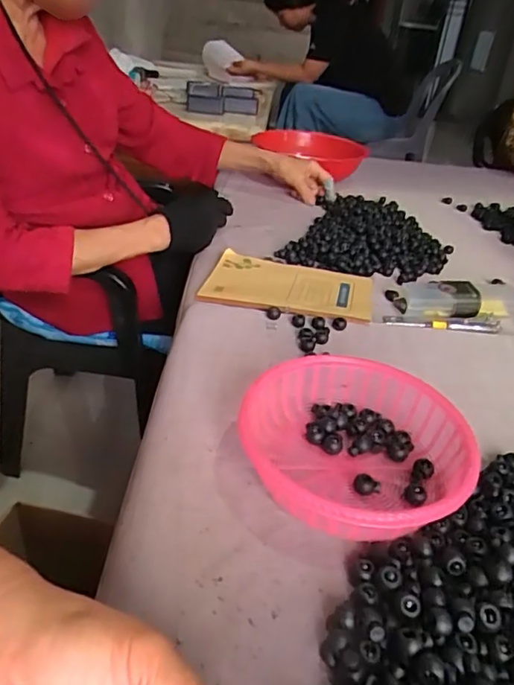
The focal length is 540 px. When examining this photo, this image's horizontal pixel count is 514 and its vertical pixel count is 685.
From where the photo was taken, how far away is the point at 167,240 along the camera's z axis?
78.5 cm

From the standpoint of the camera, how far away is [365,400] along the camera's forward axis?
1.551 feet

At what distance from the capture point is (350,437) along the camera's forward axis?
44.3 cm

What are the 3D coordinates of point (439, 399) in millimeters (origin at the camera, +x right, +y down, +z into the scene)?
(148, 46, 434)

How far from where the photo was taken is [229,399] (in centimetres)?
48.2

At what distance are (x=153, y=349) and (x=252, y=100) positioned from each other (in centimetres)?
151.3

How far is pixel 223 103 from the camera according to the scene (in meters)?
2.042

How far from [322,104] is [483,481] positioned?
2530 millimetres

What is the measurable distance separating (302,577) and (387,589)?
0.053 metres

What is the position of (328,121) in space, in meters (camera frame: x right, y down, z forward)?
(0.359, -1.116, 2.707)

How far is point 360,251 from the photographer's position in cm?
81.2

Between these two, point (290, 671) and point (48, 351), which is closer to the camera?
point (290, 671)

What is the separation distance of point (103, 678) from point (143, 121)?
967mm

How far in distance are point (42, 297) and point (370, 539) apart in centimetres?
68.7

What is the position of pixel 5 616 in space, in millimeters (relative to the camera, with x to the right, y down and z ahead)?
(-102, 111, 218)

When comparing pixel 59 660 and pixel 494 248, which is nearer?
pixel 59 660

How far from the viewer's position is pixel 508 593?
316 millimetres

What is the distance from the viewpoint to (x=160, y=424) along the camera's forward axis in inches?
17.56

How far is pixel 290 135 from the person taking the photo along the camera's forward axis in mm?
1209

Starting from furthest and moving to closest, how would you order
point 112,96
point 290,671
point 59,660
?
point 112,96
point 290,671
point 59,660

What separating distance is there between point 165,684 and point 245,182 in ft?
3.304

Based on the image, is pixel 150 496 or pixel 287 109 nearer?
pixel 150 496

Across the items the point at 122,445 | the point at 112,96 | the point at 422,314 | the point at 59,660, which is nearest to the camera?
the point at 59,660
